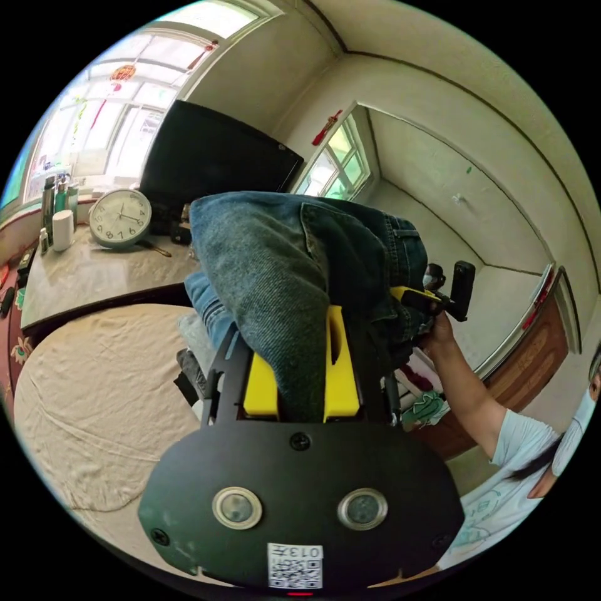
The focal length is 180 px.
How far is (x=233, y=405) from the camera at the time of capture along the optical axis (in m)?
0.060

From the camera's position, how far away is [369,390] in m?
0.067

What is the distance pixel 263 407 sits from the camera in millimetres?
61

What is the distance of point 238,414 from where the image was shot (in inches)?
2.27

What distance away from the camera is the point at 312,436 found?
0.047m

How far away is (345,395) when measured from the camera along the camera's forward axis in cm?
6.6

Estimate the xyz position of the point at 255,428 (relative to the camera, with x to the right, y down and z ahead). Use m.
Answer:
(-0.016, 0.040, 0.048)

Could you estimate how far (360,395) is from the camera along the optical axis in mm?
66

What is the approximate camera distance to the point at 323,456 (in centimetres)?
4.1

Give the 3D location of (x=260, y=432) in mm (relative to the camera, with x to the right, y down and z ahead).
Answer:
(-14, 41, 47)

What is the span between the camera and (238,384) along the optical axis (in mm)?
68
